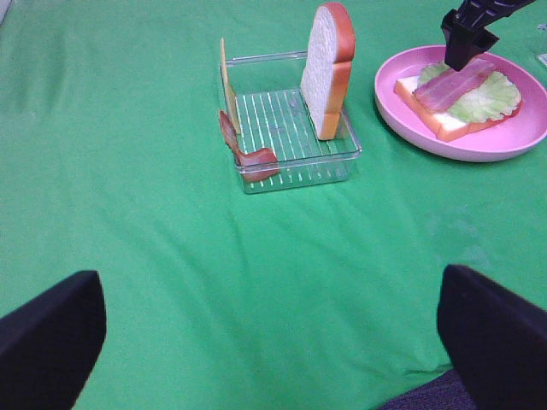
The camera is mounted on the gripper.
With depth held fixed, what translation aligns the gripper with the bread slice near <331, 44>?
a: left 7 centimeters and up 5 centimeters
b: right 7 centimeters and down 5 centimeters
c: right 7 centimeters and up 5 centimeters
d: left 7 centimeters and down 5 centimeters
c: right 7 centimeters and up 5 centimeters
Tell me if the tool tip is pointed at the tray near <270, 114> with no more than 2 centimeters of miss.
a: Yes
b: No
b: No
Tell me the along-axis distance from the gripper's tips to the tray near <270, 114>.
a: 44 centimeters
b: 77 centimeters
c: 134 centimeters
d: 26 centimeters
a: 44 centimeters
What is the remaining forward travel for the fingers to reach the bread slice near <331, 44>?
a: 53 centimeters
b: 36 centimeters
b: 36 centimeters
